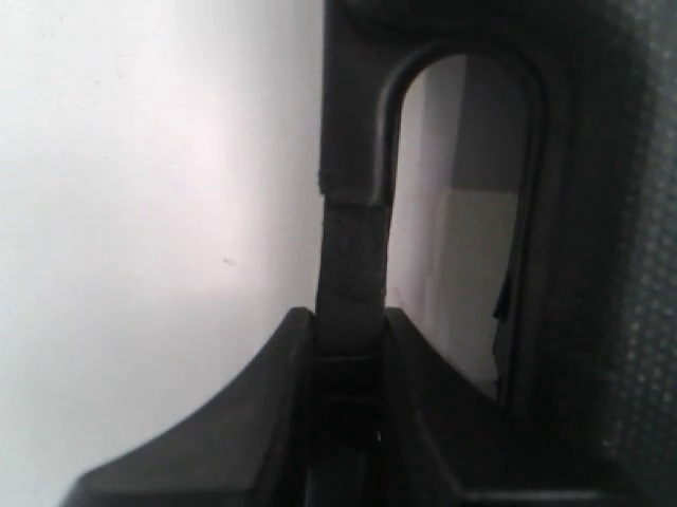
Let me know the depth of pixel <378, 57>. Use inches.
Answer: 3.9
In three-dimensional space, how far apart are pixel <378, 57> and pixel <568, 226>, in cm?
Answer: 4.6
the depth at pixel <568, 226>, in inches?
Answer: 3.4
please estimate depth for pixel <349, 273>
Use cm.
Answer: 10.9
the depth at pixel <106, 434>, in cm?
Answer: 15.5
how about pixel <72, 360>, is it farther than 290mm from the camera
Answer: nope
